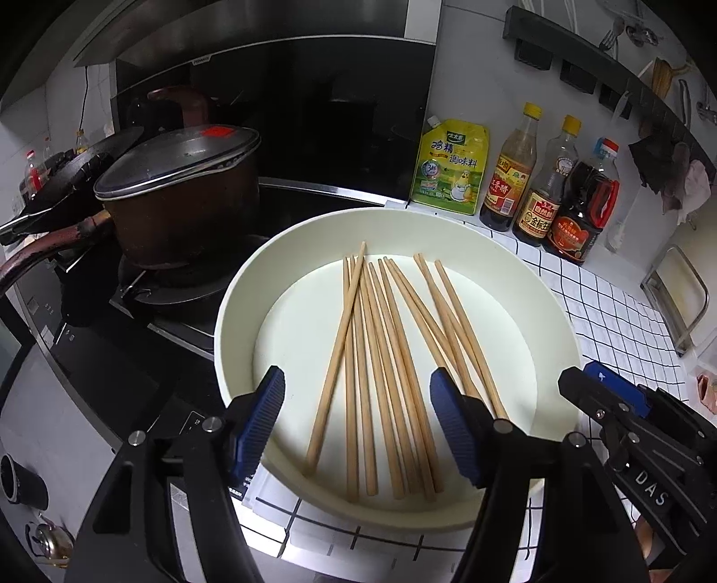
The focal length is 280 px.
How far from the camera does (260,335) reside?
0.753 ft

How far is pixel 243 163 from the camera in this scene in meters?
0.21

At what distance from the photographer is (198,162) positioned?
0.575 ft

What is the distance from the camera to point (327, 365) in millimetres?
218

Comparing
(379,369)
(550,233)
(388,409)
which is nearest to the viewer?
(388,409)

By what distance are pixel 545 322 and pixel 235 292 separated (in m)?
0.28

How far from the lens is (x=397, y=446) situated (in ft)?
0.57

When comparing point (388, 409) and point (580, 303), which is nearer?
point (388, 409)

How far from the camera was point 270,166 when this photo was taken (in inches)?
19.09

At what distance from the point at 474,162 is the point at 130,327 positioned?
58.7 centimetres

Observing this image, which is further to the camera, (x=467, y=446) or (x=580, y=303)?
(x=580, y=303)

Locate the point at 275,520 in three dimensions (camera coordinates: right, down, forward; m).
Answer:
(-0.059, 0.156, 0.143)

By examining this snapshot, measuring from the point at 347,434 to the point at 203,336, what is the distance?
0.17 metres

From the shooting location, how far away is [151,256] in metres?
0.21

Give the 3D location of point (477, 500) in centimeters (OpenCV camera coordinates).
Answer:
(8.1, 13.5, 13.8)

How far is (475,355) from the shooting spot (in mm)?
230

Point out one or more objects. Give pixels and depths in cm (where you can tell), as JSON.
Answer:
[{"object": "yellow seasoning pouch", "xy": [453, 167], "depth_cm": 43.9}, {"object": "lidded brown pot", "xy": [180, 193], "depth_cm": 18.1}, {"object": "shallow white round dish", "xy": [232, 304], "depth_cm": 18.6}, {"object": "metal rack", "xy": [676, 300]}]

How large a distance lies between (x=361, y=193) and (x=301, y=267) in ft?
0.87
